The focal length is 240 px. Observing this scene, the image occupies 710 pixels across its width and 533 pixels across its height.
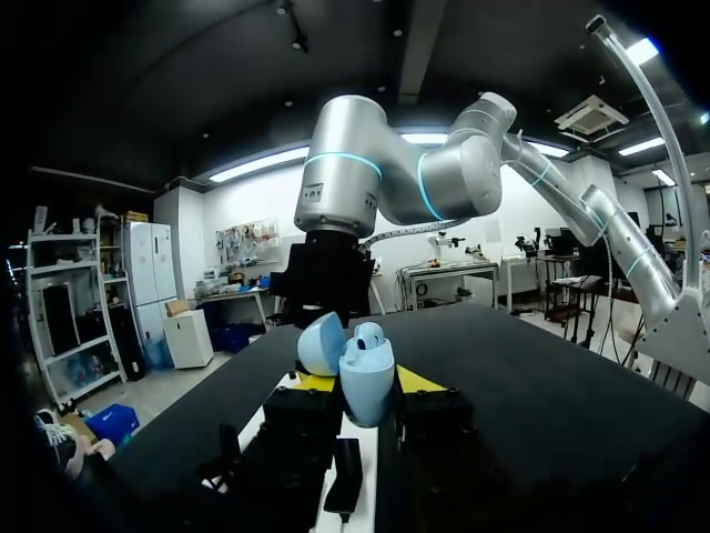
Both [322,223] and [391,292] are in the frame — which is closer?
[322,223]

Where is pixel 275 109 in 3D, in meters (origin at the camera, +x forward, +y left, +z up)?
(2.412, 1.323, 2.357)

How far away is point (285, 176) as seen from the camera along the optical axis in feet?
10.18

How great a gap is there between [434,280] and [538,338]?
2.76 m

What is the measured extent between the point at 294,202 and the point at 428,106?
7.673 ft

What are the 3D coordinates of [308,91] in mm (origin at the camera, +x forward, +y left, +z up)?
(2248, 813, 2453)

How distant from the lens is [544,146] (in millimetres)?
2582

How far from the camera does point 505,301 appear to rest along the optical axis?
308.1 cm

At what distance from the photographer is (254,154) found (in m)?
2.64

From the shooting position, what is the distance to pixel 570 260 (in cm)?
185.4

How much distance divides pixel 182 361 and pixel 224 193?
8.773 ft

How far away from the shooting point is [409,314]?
0.70 meters

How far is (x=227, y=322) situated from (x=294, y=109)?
322.8 centimetres

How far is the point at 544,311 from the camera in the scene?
2.52 meters

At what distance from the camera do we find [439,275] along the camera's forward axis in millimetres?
2264

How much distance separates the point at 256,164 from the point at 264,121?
0.66 metres

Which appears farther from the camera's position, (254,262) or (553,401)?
(254,262)

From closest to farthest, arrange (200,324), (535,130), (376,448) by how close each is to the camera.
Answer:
(376,448)
(200,324)
(535,130)

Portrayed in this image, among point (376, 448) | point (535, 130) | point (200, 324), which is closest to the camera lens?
point (376, 448)

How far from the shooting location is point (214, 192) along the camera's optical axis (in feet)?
10.32

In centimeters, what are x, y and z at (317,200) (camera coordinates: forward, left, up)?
(22.7, 5.5, 8.1)

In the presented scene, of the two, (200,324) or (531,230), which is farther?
(531,230)

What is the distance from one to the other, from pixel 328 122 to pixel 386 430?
1.186 ft
